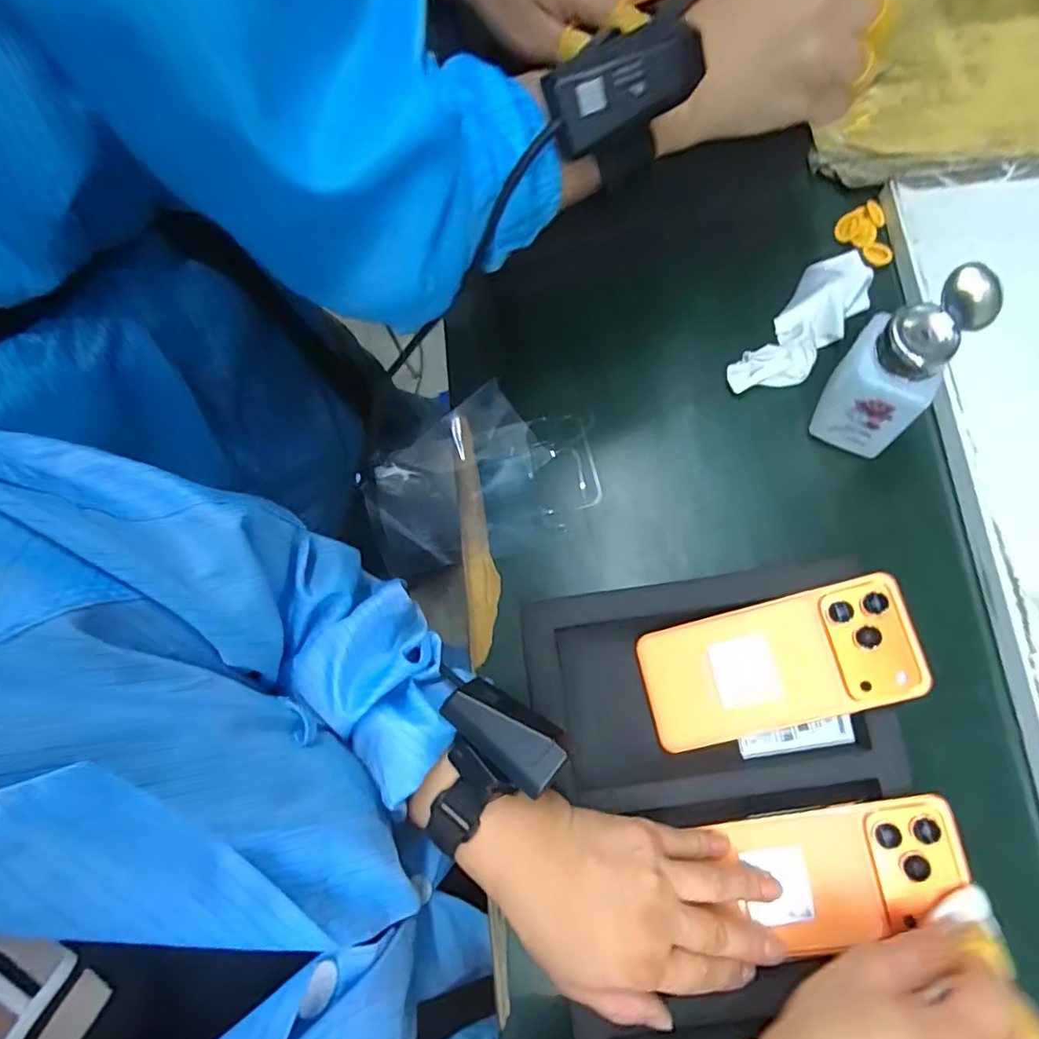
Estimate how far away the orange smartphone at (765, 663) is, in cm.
36.2
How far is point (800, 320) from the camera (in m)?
0.416
